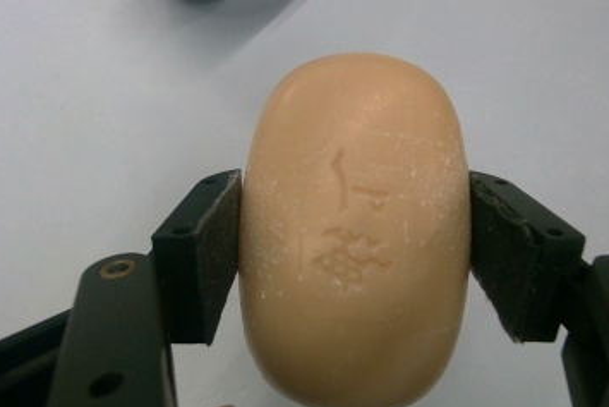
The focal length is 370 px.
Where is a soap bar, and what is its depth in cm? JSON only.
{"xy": [354, 225], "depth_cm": 7.6}
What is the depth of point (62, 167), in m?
0.198
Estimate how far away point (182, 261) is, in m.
0.070
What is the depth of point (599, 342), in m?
0.063
